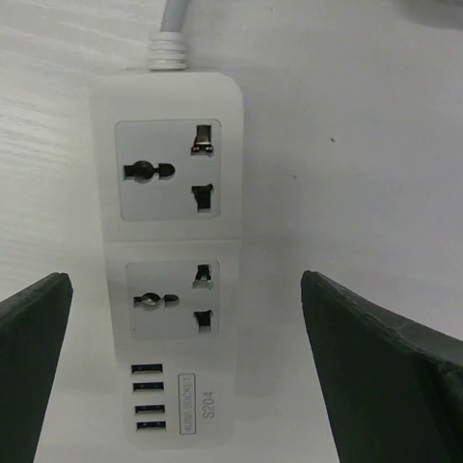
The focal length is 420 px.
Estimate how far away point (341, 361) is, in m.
0.110
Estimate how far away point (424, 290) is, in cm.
19.4
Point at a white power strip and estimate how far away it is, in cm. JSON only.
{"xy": [165, 115], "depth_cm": 13.0}
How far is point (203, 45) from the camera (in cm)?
15.0
